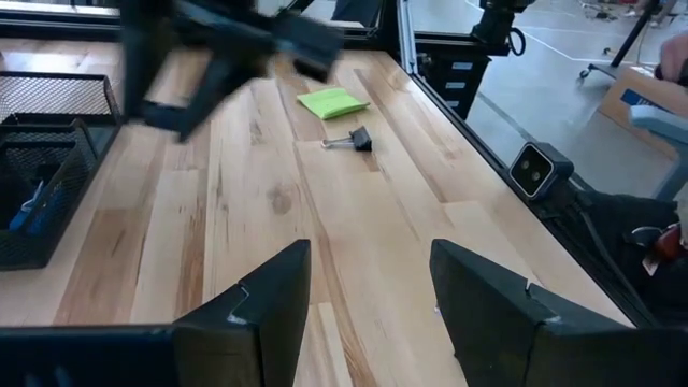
From the fingertips, the distance to the organizer seen at (44, 161) comes to 0.33 m.
